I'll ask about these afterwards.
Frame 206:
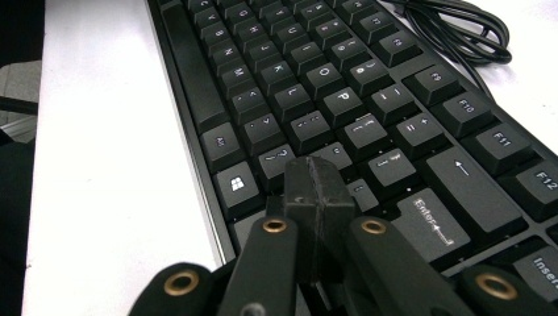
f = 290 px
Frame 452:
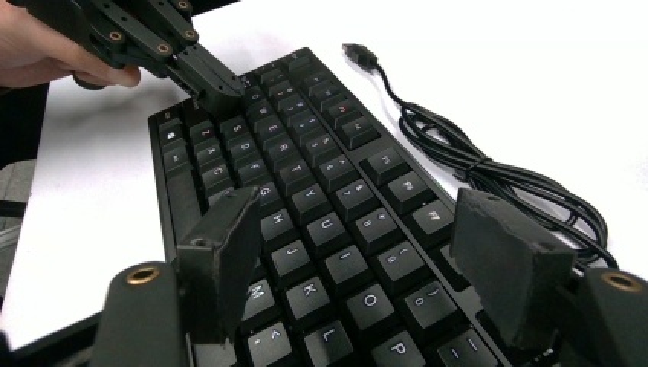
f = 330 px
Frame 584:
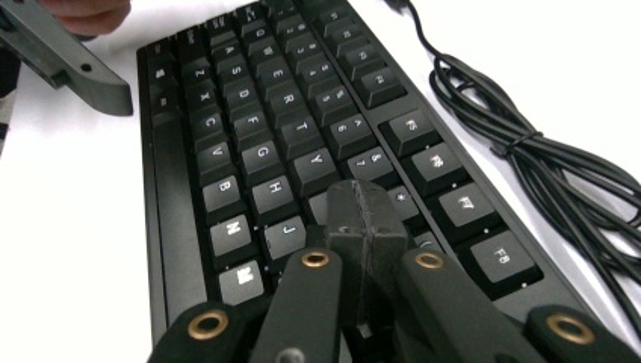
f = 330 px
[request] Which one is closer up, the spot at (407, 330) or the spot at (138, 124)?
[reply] spot at (407, 330)
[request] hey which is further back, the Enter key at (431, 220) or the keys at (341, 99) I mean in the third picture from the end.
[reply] keys
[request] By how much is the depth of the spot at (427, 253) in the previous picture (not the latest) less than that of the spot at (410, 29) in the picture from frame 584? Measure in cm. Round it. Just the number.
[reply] 6
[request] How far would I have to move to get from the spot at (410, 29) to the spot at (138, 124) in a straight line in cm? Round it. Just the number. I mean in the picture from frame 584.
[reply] 17
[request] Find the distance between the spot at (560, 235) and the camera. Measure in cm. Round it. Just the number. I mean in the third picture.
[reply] 12
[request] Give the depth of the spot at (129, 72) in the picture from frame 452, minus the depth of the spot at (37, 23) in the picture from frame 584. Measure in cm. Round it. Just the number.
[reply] 11
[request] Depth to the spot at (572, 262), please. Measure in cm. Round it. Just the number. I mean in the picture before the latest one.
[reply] 6
